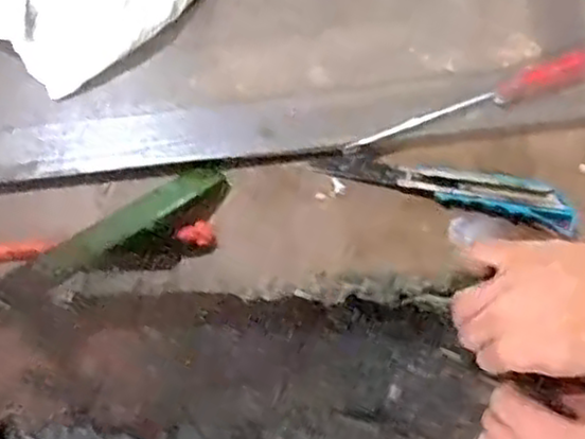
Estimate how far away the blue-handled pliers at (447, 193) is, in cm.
67.4
